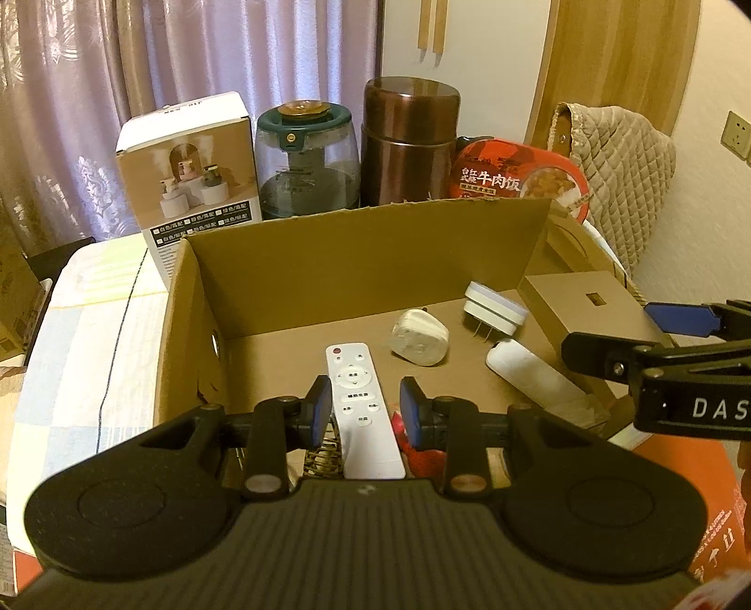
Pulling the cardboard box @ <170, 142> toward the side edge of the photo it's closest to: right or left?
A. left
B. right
A. left
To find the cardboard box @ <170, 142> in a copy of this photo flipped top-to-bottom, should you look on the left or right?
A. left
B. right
A. left
